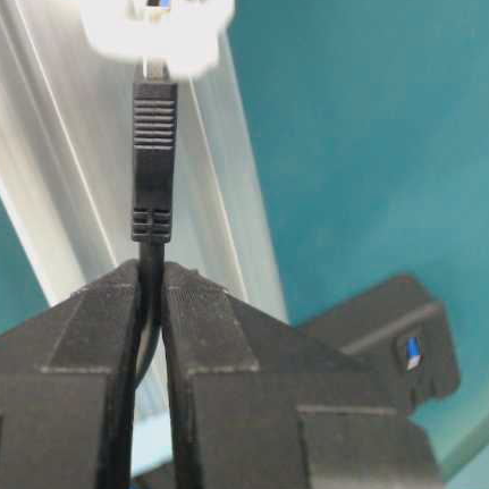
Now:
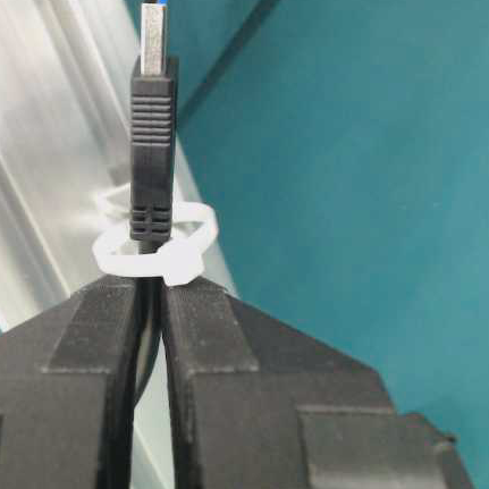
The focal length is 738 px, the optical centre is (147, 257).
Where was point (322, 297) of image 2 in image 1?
[337, 132]
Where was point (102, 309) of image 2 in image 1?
on the gripper
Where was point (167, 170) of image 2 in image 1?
moved
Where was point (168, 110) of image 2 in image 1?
moved
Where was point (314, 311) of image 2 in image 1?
[326, 147]
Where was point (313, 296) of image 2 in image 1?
[327, 130]
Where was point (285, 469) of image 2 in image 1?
on the gripper
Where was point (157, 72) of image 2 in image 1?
moved
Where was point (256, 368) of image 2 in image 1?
on the gripper
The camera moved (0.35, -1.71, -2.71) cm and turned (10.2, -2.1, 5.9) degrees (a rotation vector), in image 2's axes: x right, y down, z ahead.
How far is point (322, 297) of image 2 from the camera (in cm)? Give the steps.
In image 1: (337, 132)
Lens distortion: small
Without the rotation = (337, 132) rotated by (-10.2, 2.1, -5.9) degrees = (356, 244)
Disparity in y = 244 - 297 = -53 px
Pixels from centre = 244 - 257 = -13 px
Depth = (focal length × move down - pixels from centre × move ahead) / disparity = (738 × (-1.71) - (-13) × (-2.71)) / (-53) = (-1261.98 - 35.23) / (-53) = -1297.21 / (-53) = 24.5 cm
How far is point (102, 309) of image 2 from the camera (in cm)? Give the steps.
In image 1: it moves with the camera, so can't triangulate
Estimated depth ≈ 12.2 cm
